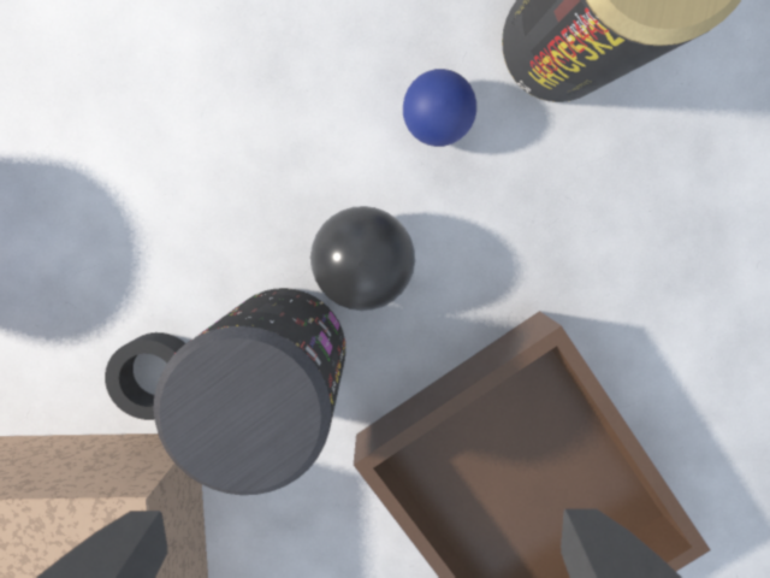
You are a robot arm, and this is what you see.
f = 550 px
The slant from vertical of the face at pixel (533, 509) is 90°.
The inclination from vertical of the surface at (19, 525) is 90°.
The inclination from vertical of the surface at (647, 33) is 46°.
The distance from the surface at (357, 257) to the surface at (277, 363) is 7.2 centimeters.
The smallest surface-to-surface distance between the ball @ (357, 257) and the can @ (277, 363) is 0.9 centimeters.
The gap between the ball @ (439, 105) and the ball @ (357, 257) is 4.2 centimeters.
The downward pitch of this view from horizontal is 81°.
